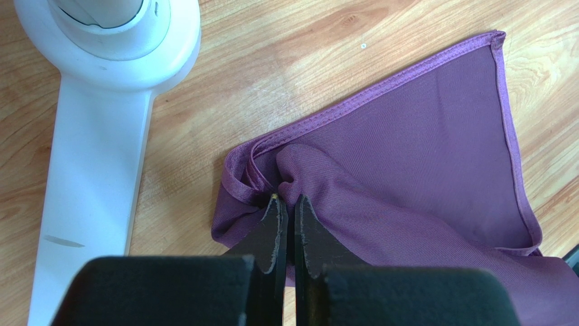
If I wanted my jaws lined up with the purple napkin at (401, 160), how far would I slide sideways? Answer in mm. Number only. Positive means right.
69
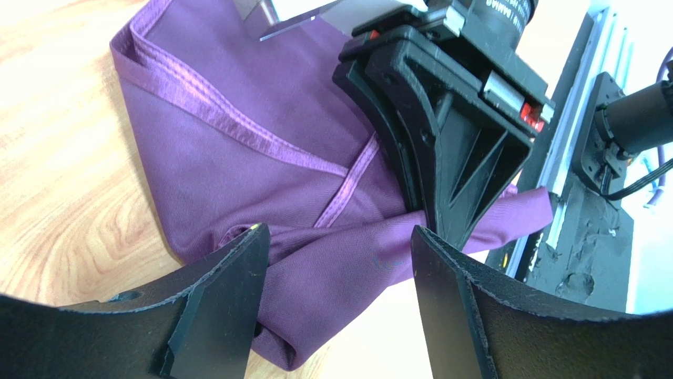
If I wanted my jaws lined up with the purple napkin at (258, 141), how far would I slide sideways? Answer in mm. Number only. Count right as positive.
-44
